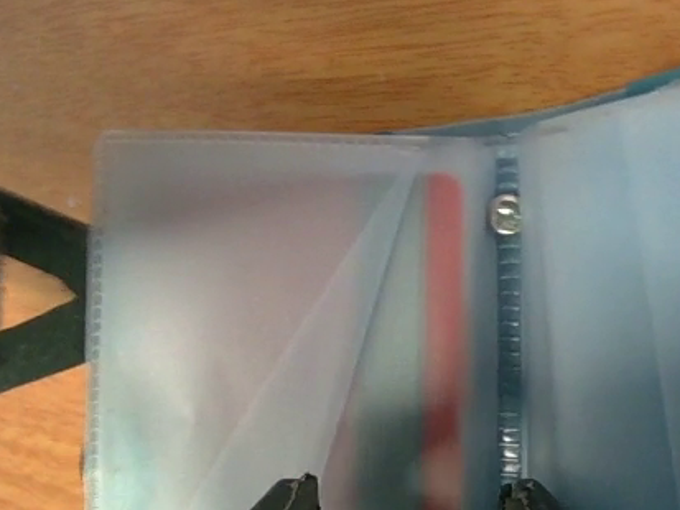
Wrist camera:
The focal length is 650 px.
Estimate the distance that separates the point at (468,459) and the point at (336,277). [centimetres] Roughly is fine. Digits only.
4
What's the z-distance of the point at (377,482) from the camera, in centimetres? Roughly is fine. Digits only.
10
depth from camera for the point at (412,33)
[centimetres] Roughly is fine. Digits only.
12
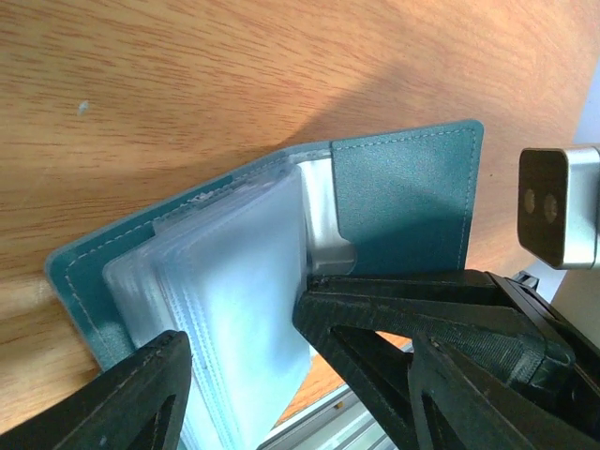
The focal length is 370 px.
Estimate the distance that separates the point at (575,394) and the point at (193,179). [centimetres] Roughly is fine. Digits only.
13
What's the z-distance of the point at (32,285) from the camera, in centimetres? Roughly is fine. Digits only.
9
depth from camera for the point at (84,312)
[centimetres] Roughly is fine. Digits only.
10
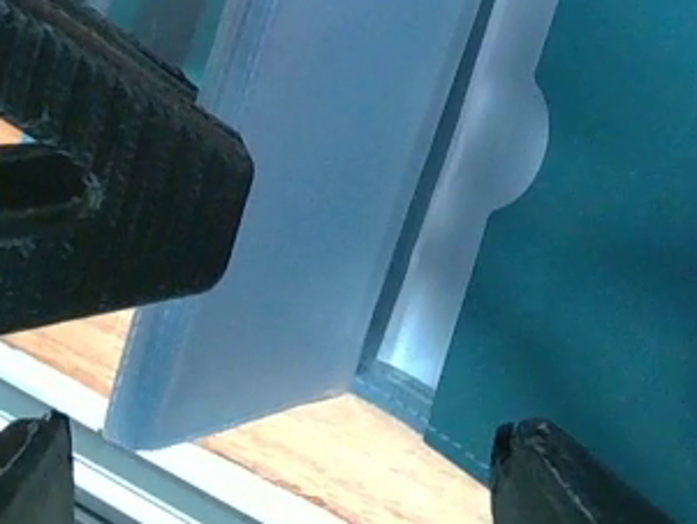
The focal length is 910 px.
Estimate the distance that separates the point at (72,63) and the point at (577,114). [centimetres] Roughly is fine. Digits only.
9
What's the z-distance of the point at (577,114) from the camera, in centimetres? Roughly is fine. Digits only.
15
depth from camera for the point at (621,28)
[centimetres] Roughly is fine. Digits only.
14
